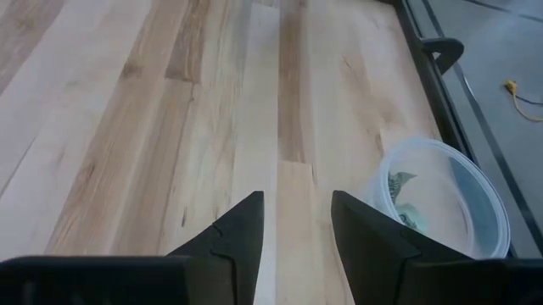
Depth check: is the point at (41, 245) in front of the point at (173, 74) from the camera's point of view? Answer yes or no.
yes
Is it more than 4 centimetres from the camera to the point at (404, 235)? Answer yes or no.
yes
Is it the point at (253, 169) or the point at (411, 232) that's closer to the camera?
the point at (411, 232)
Distance from the point at (173, 74) to the point at (253, 169)? Write numbers in words.
fourteen centimetres
Checking: how far is the point at (411, 232) from the point at (213, 28)? Write numbers in words.
thirty-six centimetres
Tell me the distance from the camera to the point at (213, 28). Write numbers in words.
thirty-six centimetres
distance camera the point at (444, 186)
Write numbers in words.
twenty-four centimetres
